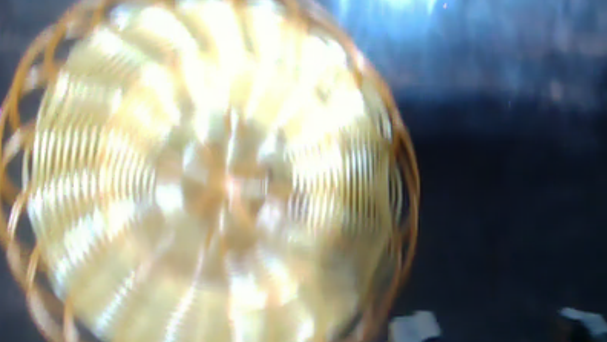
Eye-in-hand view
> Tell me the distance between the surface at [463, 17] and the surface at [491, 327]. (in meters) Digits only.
0.178
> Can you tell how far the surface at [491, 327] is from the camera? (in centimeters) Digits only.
39.7
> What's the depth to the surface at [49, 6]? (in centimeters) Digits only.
39.5
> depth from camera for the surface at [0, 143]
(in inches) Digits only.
14.3
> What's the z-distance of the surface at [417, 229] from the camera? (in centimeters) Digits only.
39.1
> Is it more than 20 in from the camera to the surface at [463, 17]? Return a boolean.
false
